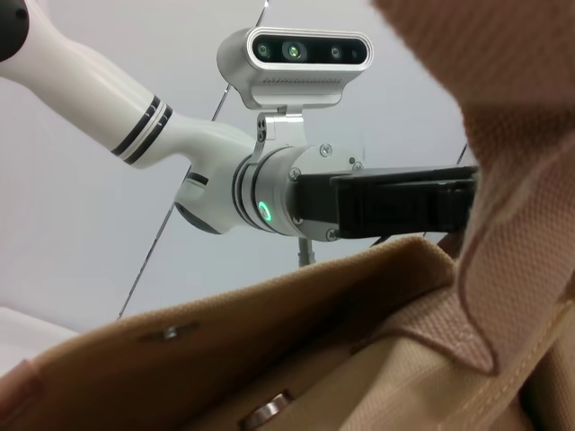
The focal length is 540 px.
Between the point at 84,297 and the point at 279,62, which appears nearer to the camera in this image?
the point at 279,62

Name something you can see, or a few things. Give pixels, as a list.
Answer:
- handle [512, 180]

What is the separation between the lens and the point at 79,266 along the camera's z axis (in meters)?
0.774

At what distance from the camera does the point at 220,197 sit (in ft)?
1.288

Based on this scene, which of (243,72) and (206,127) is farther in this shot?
(206,127)

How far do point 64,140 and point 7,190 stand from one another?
98mm

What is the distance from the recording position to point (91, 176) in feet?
2.504

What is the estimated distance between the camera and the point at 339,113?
865 mm

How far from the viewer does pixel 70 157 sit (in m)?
0.753

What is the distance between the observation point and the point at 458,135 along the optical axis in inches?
36.31

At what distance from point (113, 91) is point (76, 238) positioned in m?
0.424

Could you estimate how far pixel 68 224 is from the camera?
2.499 feet

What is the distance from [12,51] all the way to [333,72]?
21.0 centimetres

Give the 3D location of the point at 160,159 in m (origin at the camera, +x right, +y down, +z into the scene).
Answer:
(-0.107, -0.046, 0.437)

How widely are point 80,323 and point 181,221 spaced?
20.2 centimetres

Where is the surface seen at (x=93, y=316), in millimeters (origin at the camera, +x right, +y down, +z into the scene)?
(-288, 144, 790)

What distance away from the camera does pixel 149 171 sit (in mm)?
785

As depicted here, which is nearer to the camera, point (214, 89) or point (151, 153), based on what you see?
point (151, 153)
